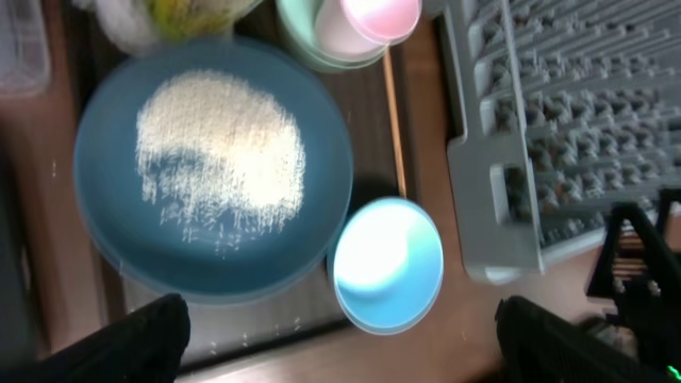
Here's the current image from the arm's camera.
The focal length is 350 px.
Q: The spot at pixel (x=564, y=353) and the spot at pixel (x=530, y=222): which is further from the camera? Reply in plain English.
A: The spot at pixel (x=530, y=222) is farther.
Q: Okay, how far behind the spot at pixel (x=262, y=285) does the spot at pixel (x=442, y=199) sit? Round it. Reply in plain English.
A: Around 0.12 m, I think.
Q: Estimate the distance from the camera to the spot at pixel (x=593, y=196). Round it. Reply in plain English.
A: Depth: 0.50 m.
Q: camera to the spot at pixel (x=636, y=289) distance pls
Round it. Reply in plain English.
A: Around 0.25 m.
